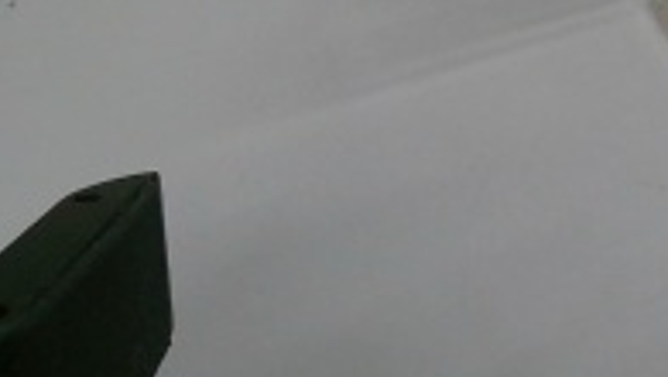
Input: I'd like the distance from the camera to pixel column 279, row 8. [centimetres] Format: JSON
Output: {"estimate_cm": 20.9}
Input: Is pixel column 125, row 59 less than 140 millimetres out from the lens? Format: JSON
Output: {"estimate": false}
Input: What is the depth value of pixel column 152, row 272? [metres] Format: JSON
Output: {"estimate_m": 0.095}
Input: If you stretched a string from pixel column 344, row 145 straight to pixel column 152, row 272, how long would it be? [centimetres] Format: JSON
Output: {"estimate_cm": 9.7}
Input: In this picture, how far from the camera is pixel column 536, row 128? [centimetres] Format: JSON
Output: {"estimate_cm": 19.9}
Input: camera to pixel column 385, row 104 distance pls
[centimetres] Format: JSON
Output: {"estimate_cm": 19.6}
